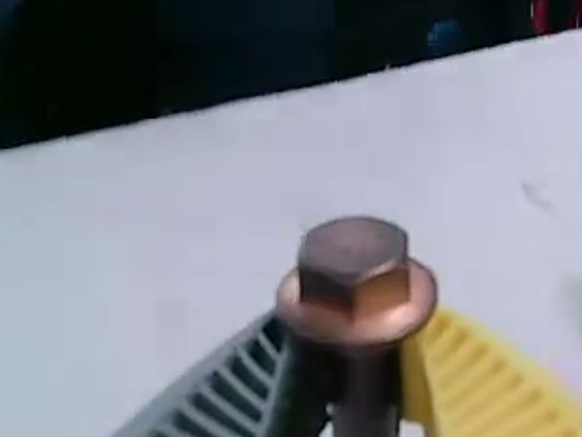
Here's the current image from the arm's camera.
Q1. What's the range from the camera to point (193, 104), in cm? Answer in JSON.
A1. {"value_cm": 51.9}

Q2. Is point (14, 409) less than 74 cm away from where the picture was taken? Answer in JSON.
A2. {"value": true}

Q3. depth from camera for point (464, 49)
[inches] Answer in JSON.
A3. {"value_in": 31.0}

